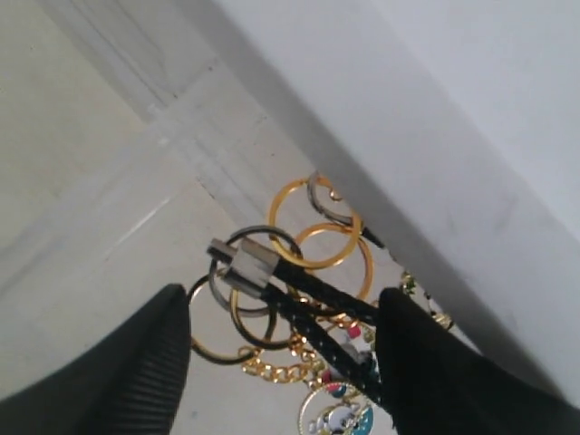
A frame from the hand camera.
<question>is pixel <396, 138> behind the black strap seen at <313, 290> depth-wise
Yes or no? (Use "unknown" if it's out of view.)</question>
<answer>no</answer>
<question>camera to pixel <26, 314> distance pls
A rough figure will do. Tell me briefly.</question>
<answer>Approximately 28 cm.</answer>
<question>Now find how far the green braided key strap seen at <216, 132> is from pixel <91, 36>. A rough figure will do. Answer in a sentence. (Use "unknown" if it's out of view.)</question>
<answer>unknown</answer>
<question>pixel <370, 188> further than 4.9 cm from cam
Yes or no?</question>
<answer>yes</answer>
